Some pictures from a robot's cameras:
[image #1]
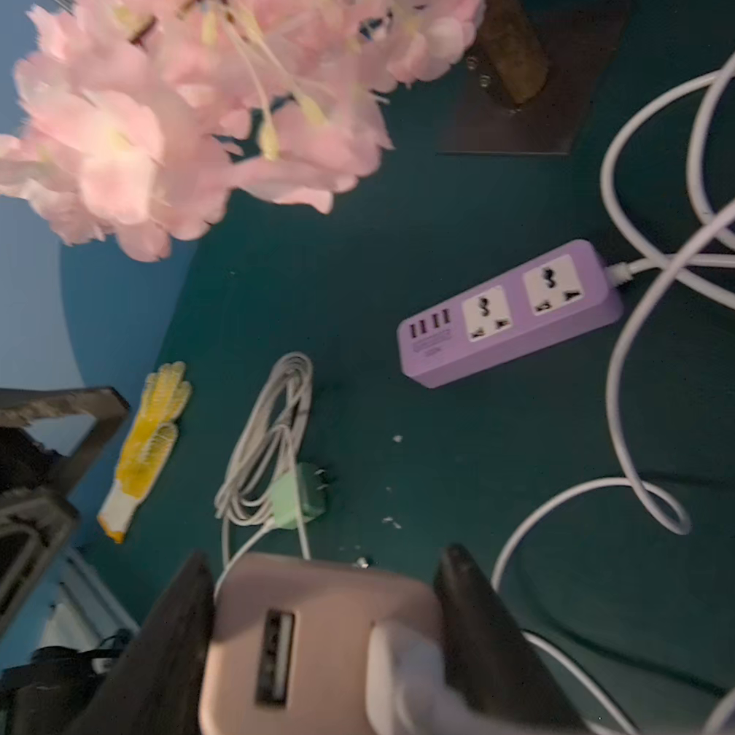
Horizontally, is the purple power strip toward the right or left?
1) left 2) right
2)

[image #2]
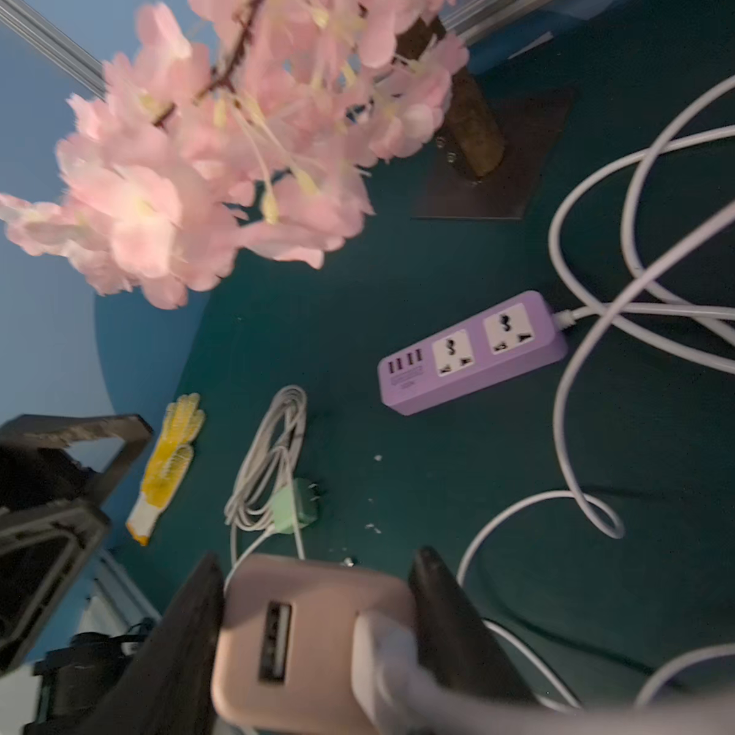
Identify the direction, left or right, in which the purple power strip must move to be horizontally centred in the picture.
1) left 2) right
1)

